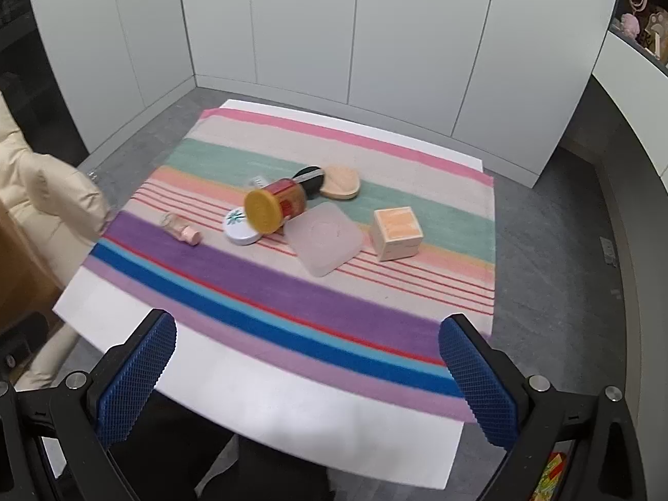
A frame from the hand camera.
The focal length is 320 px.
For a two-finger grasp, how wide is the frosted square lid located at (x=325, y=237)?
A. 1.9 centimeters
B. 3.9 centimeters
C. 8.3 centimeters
C
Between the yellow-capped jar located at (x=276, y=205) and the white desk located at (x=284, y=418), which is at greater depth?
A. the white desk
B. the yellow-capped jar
B
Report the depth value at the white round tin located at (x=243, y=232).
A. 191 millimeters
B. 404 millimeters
B
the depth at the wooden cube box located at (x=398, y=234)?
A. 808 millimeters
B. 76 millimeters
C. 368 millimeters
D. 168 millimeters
C
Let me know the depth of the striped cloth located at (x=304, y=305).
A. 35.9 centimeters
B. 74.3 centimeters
A
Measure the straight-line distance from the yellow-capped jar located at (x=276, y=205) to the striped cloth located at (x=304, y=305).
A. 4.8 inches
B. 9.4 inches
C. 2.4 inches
A
